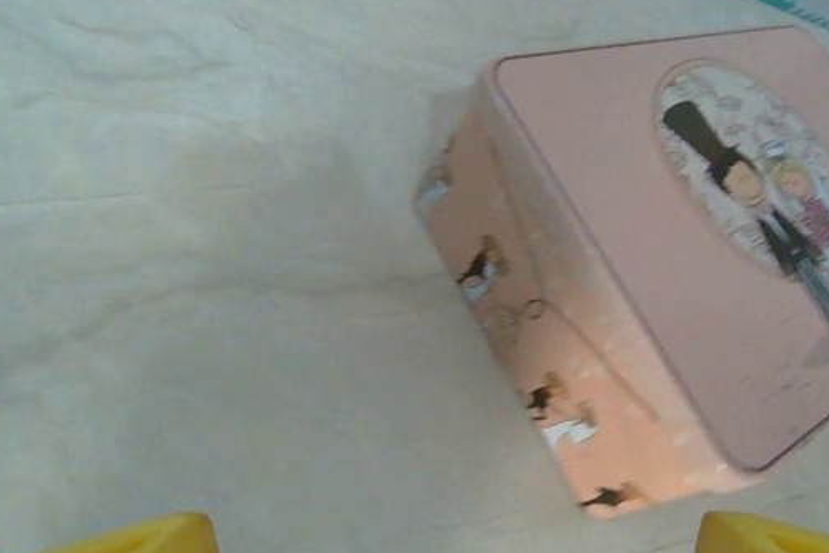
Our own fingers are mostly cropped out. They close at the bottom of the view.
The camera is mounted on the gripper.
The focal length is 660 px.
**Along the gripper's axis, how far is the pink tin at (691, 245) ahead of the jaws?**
16.1 cm.

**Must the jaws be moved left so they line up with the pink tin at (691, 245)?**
No.

